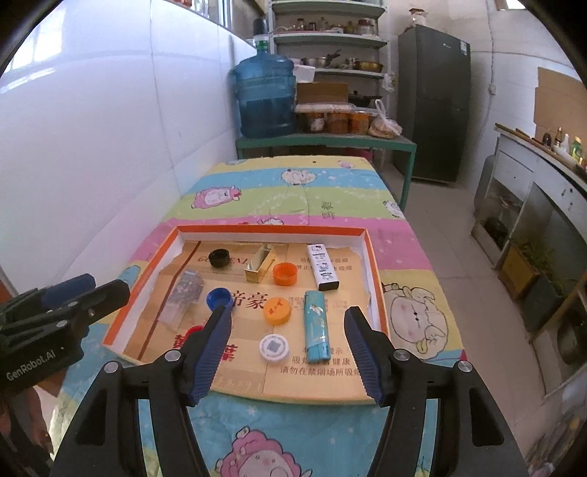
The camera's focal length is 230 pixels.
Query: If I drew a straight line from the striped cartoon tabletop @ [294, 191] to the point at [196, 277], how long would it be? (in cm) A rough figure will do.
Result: Just about 30 cm.
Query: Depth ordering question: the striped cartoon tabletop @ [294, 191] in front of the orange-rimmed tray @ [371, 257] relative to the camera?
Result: No
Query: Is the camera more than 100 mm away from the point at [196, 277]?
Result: Yes
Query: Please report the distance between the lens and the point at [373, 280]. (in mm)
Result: About 249 mm from the camera.
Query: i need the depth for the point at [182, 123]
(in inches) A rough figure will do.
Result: 19 in.
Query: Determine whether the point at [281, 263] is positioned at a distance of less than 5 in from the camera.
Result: No
